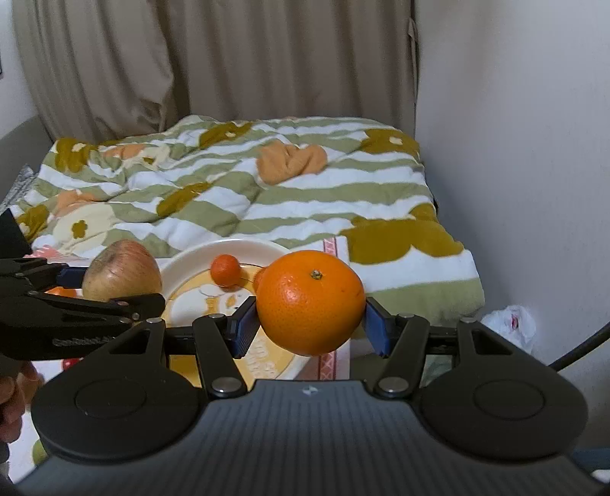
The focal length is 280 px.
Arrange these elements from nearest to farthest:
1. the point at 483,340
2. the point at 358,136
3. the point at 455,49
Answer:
the point at 483,340, the point at 455,49, the point at 358,136

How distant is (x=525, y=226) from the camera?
502mm

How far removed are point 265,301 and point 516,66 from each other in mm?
694

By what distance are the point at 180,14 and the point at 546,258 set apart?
1587 millimetres

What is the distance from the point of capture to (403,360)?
68 mm

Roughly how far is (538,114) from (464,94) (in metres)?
0.342

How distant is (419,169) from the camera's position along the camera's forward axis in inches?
31.43

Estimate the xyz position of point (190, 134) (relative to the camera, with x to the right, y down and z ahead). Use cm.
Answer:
(-51.0, -43.2, 109.9)

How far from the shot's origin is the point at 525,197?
1.627 ft

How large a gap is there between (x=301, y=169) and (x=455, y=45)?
648 millimetres

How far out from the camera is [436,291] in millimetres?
405

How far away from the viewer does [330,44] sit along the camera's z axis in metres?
1.061

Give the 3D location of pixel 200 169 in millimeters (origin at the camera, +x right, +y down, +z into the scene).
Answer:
(-357, -214, 882)

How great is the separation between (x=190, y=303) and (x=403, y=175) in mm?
658

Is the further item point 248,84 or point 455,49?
point 248,84

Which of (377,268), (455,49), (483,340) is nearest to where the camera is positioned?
(483,340)

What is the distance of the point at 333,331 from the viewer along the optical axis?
116mm

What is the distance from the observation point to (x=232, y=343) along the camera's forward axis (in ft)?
0.313

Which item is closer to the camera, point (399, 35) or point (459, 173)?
point (459, 173)

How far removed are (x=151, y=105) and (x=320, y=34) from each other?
0.871m

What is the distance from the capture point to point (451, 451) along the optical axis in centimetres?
3.4

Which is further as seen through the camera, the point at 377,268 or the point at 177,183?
the point at 177,183

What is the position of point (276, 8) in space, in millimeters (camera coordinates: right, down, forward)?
(-137, -973, 934)
